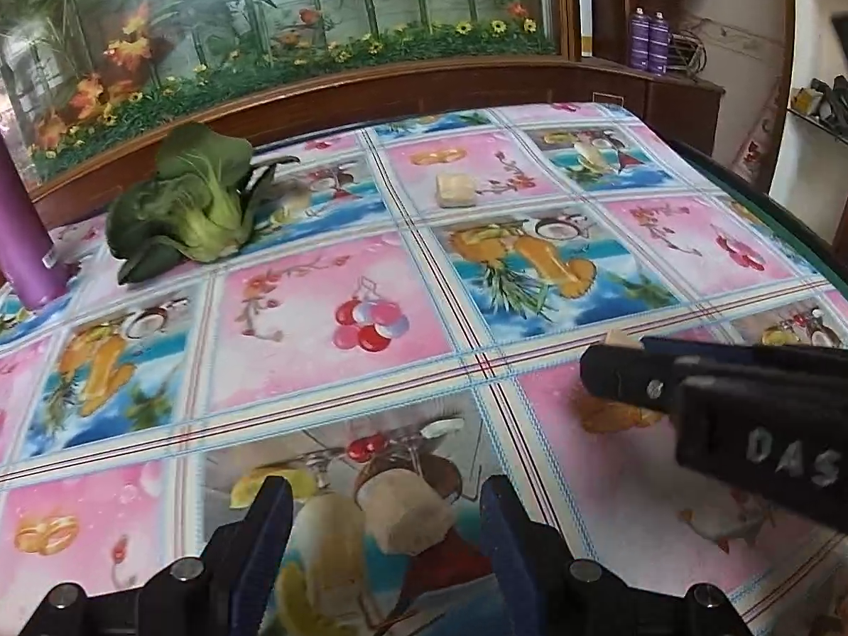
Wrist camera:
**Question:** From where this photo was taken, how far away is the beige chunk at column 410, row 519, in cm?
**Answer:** about 15.4 cm

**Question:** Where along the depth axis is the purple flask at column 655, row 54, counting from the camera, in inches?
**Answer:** about 34.2 in

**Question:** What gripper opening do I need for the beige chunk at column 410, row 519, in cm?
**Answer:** about 2.9 cm

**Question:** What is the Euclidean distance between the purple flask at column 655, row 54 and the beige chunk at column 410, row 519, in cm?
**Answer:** about 151.2 cm

